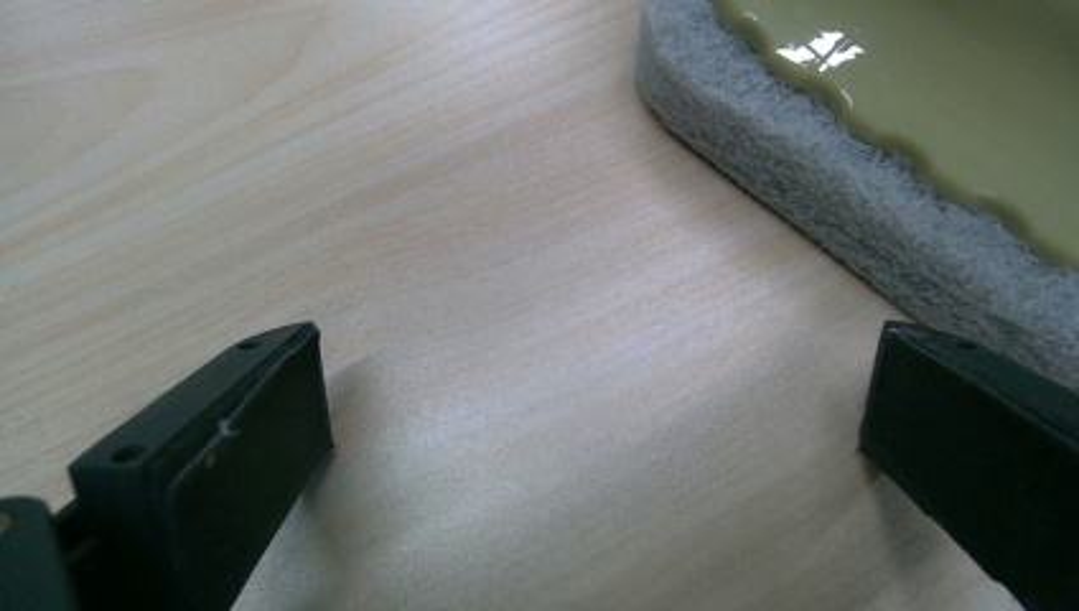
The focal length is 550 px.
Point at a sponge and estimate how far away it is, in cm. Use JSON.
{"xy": [930, 248], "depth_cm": 9.3}
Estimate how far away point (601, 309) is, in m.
0.107
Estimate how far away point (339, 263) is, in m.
0.111
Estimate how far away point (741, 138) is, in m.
0.107
